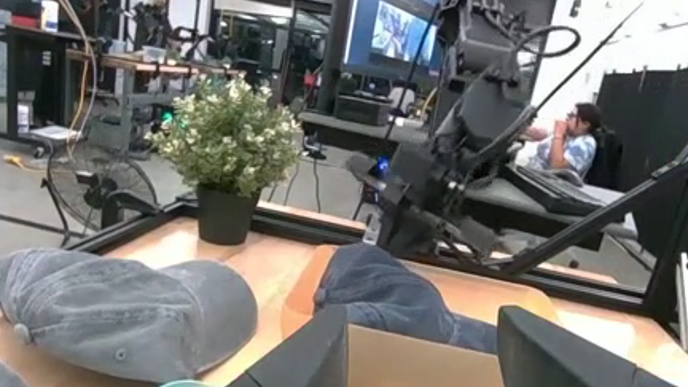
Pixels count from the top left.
How far away does the point at [74, 193] sit from the point where this was shot? In m, please.

2.69 meters

Estimate the camera's range to the point at [642, 273]. In m, please.

0.84 meters

Compared with the point at [368, 56], is the point at [23, 19] farther from the camera? Return a boolean.

true

Tell me: the point at [96, 40] or the point at [246, 101], which is nearer the camera?

the point at [246, 101]

